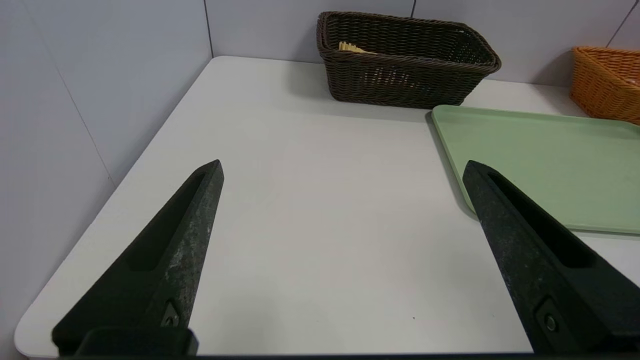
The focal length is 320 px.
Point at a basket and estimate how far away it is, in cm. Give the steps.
Position in the image: (441, 73)
Edges: (320, 53), (495, 71)
Apparent span = √((495 − 320)² + (71 − 53)²) = 176 px
Actual span ≈ 26.7 cm
Depth = focal length × actual span ÷ apparent span = 320 × 26.7 ÷ 176 = 48.5 cm
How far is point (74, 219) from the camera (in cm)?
34.4
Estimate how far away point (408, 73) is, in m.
0.500
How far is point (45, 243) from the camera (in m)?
0.307
